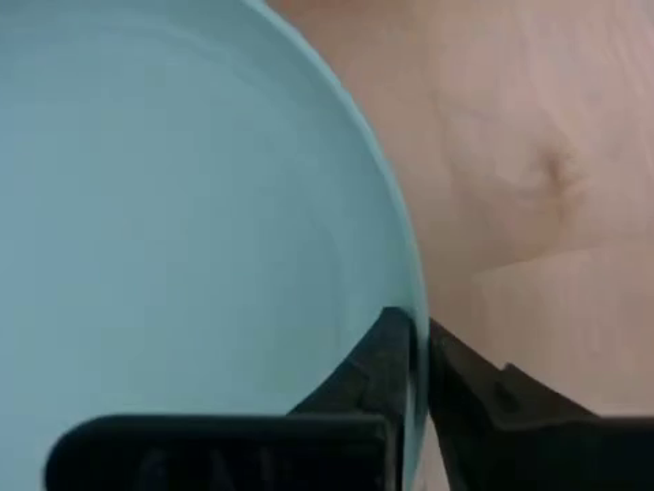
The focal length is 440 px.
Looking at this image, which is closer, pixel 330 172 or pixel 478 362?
pixel 478 362

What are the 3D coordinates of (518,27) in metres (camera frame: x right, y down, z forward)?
(0.048, -0.055, 0.107)

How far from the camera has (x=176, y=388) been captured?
0.143 metres

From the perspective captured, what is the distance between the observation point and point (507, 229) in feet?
0.367

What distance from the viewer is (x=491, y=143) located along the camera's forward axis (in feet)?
0.365

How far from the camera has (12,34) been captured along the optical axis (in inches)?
5.56

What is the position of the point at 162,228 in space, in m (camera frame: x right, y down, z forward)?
(-0.050, -0.005, 0.142)

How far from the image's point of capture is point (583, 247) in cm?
10.7

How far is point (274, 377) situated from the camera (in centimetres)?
13.4

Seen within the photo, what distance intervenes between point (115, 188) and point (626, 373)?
156 millimetres

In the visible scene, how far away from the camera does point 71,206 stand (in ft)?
0.487

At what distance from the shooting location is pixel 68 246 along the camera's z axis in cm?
15.0

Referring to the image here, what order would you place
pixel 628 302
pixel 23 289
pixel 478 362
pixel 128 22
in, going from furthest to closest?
1. pixel 23 289
2. pixel 128 22
3. pixel 628 302
4. pixel 478 362

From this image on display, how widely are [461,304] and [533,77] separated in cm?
6.1

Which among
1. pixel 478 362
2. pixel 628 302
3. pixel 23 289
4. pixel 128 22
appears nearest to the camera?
pixel 478 362

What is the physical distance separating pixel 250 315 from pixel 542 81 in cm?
10.4

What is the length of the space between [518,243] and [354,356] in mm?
60

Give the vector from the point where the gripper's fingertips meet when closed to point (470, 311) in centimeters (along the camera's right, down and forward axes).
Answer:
(1.8, -0.1, 0.8)

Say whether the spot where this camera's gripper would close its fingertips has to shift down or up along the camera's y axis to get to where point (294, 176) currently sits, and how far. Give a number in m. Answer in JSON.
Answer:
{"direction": "up", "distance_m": 0.038}

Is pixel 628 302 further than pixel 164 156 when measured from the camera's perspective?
No

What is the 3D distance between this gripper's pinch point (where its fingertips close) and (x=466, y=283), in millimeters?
21

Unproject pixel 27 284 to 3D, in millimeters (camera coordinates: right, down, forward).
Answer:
(-98, 13, 154)

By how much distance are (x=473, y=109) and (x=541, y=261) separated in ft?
0.141

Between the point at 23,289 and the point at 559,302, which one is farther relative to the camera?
the point at 23,289

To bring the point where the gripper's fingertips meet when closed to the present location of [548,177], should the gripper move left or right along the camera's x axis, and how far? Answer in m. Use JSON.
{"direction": "right", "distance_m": 0.036}

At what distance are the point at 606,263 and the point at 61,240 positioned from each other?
6.40 inches

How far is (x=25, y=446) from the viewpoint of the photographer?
0.156 meters
